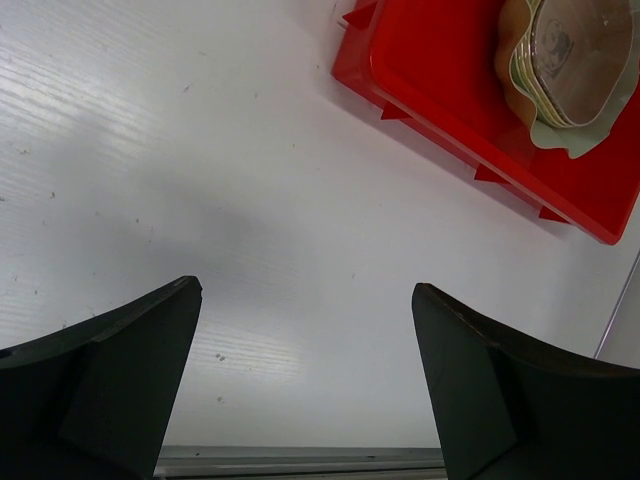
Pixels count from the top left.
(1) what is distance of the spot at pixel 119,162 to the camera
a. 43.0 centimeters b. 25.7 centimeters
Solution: b.
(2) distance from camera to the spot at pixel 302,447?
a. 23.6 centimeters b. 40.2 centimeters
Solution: b.
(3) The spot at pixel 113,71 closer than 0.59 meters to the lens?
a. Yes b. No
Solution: a.
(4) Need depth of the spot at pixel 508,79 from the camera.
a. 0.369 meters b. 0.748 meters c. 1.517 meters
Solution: a.
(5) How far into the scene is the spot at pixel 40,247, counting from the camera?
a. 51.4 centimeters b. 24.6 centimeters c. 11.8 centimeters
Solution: b.
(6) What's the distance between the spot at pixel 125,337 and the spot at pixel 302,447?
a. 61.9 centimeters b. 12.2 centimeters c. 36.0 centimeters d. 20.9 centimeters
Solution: c.
